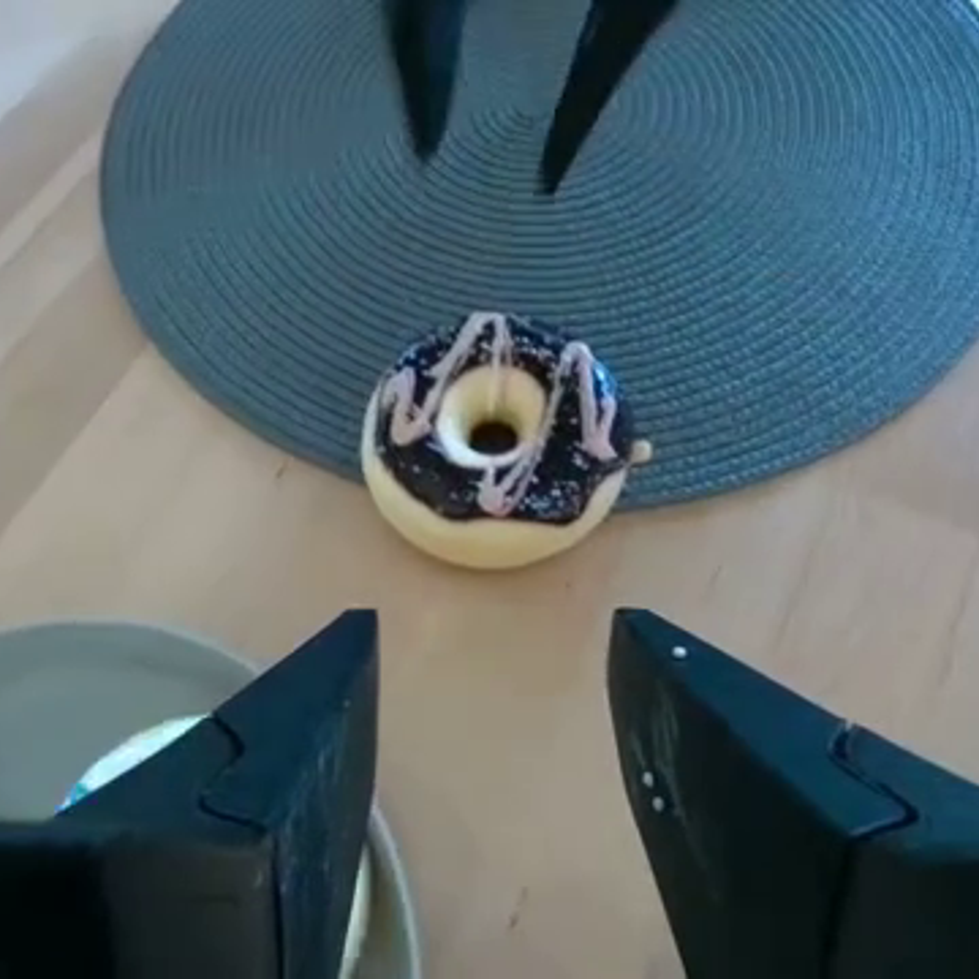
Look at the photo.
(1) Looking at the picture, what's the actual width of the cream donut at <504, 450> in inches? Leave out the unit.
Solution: 3.2
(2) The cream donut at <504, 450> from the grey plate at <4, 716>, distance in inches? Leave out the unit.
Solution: 6.9
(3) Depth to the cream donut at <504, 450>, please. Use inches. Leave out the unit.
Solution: 10.7
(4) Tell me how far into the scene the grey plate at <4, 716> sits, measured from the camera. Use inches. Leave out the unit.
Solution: 10.7
